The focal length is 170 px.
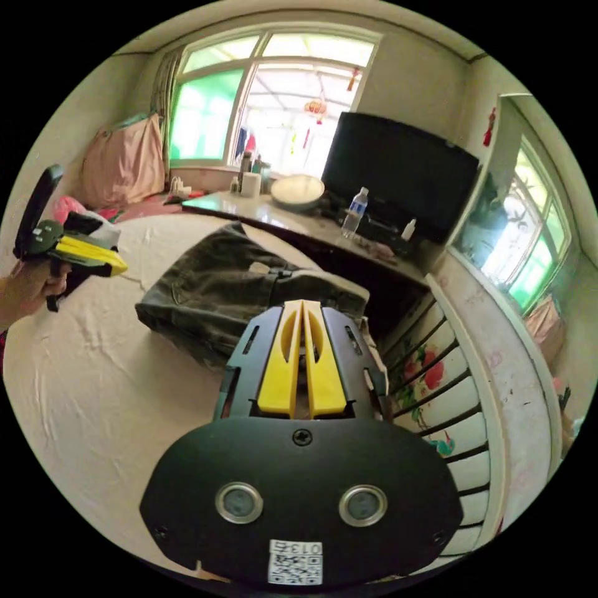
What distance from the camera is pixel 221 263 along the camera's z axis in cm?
33.6

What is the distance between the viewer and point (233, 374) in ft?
0.230

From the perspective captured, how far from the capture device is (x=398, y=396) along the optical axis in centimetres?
73.3

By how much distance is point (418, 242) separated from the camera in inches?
35.20

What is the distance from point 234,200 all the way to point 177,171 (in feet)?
3.461

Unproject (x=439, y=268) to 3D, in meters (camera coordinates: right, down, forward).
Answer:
(0.807, -0.198, 0.805)

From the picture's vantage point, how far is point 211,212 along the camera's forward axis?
2.437 ft

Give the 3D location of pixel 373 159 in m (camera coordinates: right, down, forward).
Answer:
(0.436, -0.847, 0.770)

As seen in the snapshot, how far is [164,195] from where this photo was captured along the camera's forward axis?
3.726ft

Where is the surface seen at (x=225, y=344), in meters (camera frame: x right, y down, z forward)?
(-0.108, 0.061, 0.237)

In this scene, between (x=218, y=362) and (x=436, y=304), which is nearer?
(x=218, y=362)

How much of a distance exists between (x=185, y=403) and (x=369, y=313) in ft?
3.195

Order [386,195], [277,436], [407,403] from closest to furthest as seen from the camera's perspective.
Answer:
[277,436] < [407,403] < [386,195]

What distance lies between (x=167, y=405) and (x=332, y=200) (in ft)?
4.350

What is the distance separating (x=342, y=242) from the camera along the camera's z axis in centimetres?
78.6

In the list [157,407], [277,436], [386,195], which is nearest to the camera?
[277,436]

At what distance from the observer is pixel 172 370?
0.835 ft

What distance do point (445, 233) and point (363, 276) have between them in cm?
61.9

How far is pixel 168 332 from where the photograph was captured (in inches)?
9.74

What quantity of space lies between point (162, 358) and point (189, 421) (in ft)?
0.431

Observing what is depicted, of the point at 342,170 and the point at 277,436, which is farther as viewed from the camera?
the point at 342,170

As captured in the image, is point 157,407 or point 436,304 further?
point 436,304

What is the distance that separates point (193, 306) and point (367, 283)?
2.522 feet
